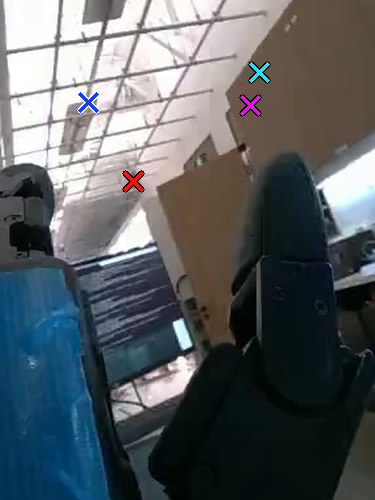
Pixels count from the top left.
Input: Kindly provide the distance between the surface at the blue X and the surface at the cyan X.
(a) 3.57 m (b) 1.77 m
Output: b
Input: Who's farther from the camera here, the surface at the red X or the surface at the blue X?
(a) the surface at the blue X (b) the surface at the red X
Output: b
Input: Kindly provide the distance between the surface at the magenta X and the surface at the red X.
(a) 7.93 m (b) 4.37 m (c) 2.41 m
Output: c
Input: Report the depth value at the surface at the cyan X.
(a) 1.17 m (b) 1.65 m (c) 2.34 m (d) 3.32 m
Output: d
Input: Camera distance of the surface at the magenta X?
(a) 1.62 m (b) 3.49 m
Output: b
